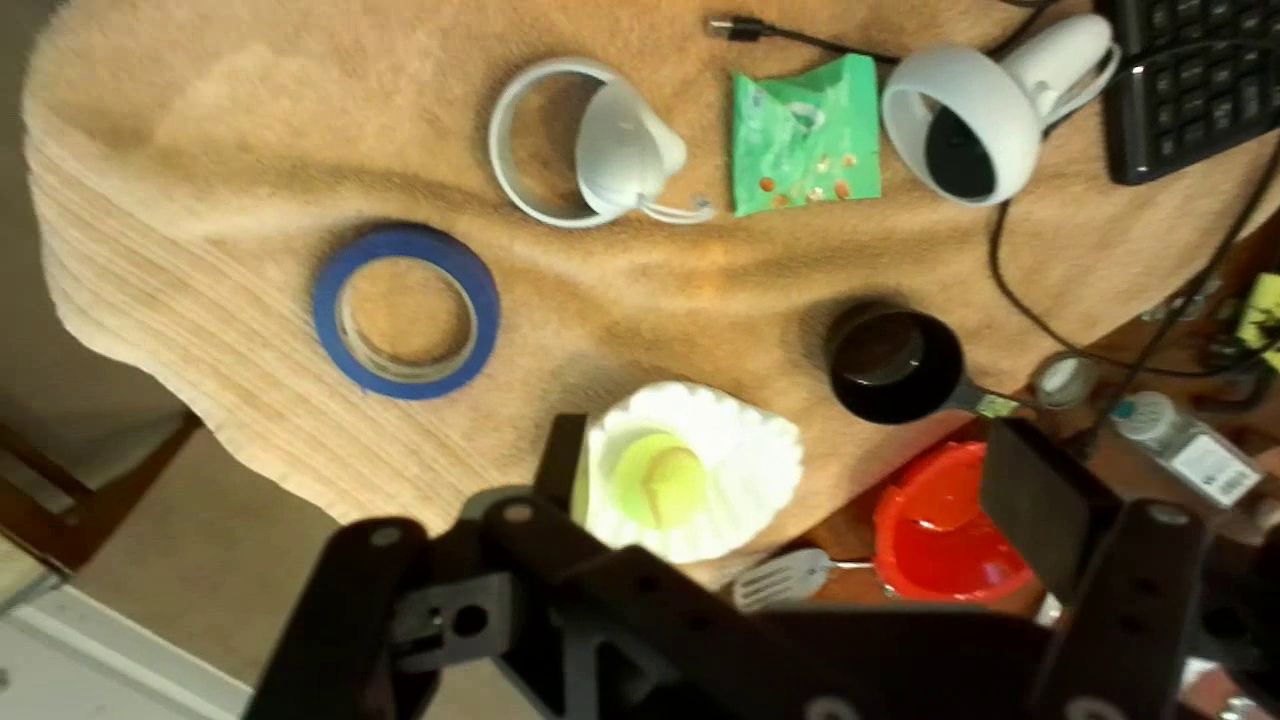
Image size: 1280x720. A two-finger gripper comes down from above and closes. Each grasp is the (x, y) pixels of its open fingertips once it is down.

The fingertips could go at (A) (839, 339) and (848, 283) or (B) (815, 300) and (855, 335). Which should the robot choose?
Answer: B

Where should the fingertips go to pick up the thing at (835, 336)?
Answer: [[822, 297], [853, 333]]

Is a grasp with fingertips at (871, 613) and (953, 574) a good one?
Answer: No

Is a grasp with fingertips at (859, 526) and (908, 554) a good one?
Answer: No

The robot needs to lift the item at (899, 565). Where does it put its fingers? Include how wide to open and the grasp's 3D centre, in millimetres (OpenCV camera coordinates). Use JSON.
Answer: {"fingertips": [[852, 554], [916, 525]], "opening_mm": 53, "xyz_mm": [184, 137, 566]}

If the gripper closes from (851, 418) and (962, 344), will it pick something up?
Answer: Yes

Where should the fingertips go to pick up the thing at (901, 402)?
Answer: [[898, 372], [948, 415]]

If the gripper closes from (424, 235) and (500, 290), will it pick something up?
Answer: No

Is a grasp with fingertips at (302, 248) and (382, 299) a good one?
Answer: Yes

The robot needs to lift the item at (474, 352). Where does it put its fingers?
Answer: [[308, 261], [372, 292]]

